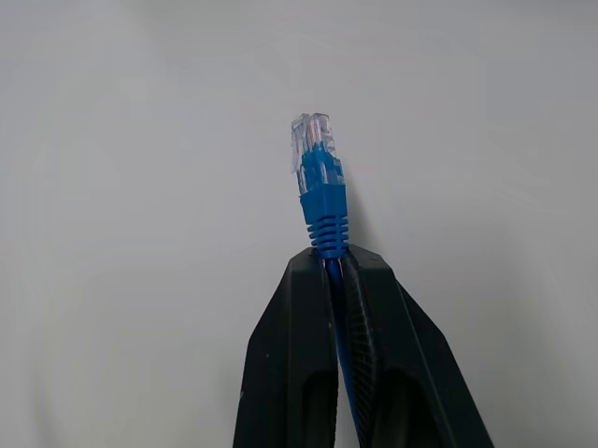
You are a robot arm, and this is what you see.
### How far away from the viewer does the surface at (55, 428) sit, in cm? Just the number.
14.3

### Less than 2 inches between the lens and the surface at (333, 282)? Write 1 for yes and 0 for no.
0

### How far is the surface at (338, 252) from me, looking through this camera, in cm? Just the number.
8.9

